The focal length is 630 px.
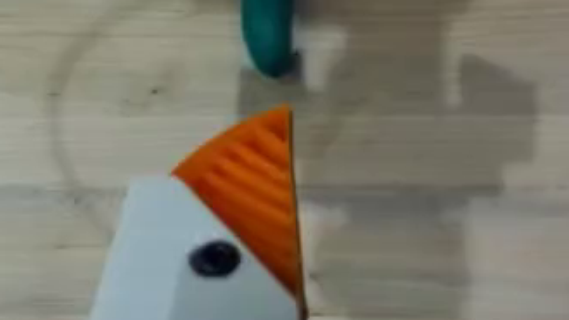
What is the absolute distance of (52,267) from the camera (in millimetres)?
440

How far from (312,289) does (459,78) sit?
0.561 ft

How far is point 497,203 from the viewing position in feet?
1.36

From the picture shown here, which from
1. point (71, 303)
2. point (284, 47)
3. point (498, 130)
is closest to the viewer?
point (284, 47)

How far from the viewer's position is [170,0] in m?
0.40

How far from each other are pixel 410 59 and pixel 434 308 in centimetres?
16.7

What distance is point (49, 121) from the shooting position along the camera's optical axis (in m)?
0.42

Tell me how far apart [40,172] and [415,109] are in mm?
253

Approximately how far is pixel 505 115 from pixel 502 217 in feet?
0.22

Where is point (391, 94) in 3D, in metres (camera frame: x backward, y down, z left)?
(-0.405, -0.043, -0.069)

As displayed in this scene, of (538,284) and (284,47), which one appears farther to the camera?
(538,284)

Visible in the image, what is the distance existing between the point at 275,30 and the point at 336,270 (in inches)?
6.58

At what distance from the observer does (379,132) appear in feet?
1.34

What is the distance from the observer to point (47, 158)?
1.394ft

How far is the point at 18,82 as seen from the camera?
1.367 ft

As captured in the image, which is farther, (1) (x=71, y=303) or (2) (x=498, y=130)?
(1) (x=71, y=303)

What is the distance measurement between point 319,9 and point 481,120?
4.99 inches

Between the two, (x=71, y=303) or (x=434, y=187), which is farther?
(x=71, y=303)

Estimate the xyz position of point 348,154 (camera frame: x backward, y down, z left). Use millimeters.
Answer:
(-413, -4, -42)

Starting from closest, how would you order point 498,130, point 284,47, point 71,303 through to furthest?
point 284,47 → point 498,130 → point 71,303

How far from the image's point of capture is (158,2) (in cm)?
40.2

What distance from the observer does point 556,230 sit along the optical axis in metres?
0.41

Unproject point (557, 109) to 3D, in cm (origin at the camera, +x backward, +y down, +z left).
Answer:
(-40.0, -3.2, -17.5)
